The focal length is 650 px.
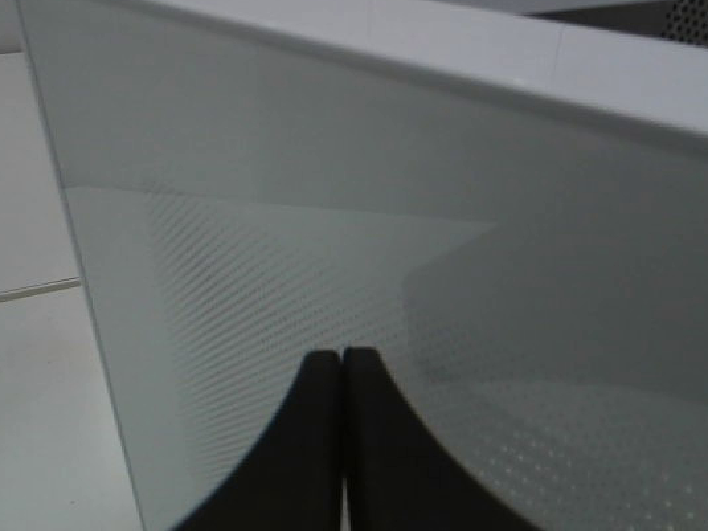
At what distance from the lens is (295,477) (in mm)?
79

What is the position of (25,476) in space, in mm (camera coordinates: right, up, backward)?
(-177, -113, -356)

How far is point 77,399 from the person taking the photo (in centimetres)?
40.7

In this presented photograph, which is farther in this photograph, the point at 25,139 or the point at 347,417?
the point at 25,139

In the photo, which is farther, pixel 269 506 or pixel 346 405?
pixel 346 405

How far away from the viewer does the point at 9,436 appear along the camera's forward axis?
37.9 cm

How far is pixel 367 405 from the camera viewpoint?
0.10m

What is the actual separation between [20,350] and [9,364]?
16 mm

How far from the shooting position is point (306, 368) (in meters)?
0.11

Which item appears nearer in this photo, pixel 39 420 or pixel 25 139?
pixel 39 420

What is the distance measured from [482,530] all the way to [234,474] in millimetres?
30

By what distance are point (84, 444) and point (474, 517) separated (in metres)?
0.36

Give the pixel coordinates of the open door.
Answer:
(318, 197)

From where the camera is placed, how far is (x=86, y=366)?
433mm

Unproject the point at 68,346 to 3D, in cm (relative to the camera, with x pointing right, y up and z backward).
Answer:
(-19.6, -5.5, -45.0)

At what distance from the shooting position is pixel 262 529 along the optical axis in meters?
0.07

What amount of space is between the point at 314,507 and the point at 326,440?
1.6 centimetres

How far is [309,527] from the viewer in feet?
0.22
